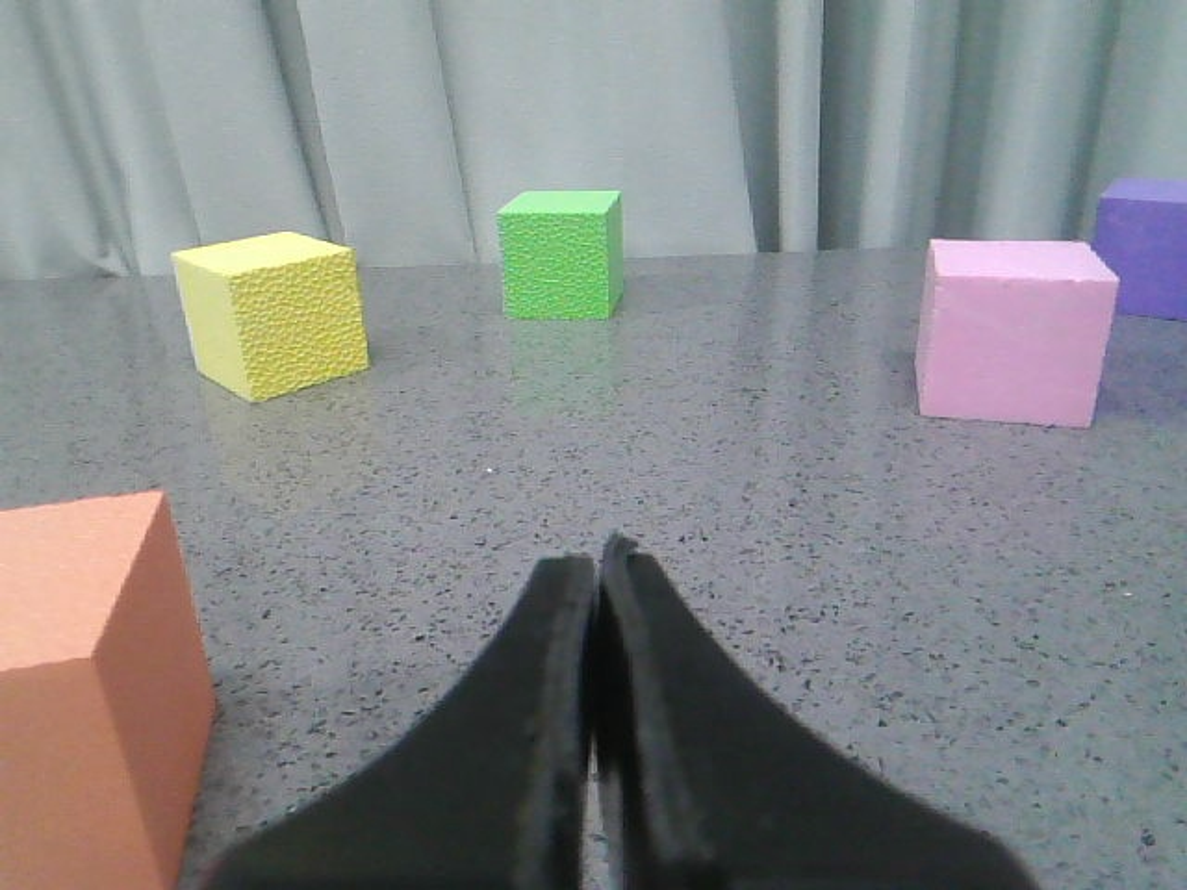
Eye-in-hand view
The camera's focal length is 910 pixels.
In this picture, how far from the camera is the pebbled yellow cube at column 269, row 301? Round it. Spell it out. forty centimetres
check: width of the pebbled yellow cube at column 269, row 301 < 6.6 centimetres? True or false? false
